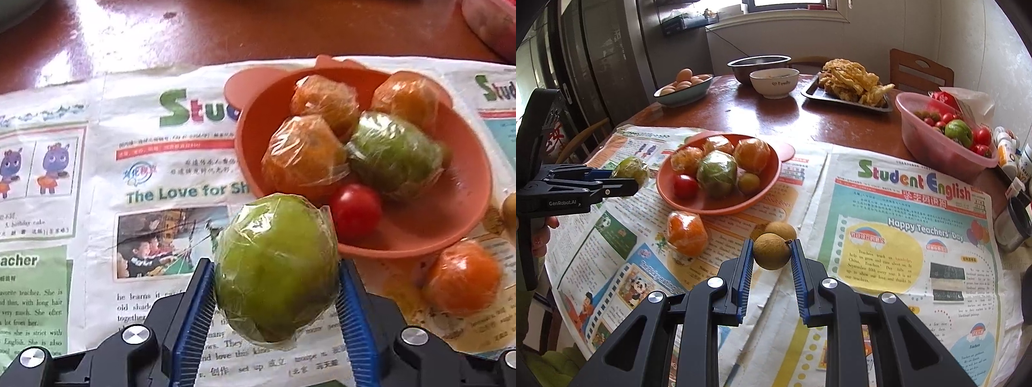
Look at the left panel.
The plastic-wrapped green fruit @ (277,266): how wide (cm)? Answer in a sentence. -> The estimated width of the plastic-wrapped green fruit @ (277,266) is 3.9 cm.
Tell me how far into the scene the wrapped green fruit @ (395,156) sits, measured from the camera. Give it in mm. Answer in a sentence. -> The wrapped green fruit @ (395,156) has a depth from the camera of 173 mm.
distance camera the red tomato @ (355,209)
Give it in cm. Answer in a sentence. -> Measured from the camera, the red tomato @ (355,209) is 16.6 cm away.
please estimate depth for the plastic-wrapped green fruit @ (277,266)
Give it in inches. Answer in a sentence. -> The estimated depth of the plastic-wrapped green fruit @ (277,266) from the camera is 3.9 in.
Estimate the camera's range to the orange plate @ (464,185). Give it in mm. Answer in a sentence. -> In camera coordinates, the orange plate @ (464,185) has a depth of 203 mm.
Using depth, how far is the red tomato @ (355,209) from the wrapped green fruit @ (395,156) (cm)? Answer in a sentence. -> A string stretched from the red tomato @ (355,209) to the wrapped green fruit @ (395,156) would measure 3.5 cm.
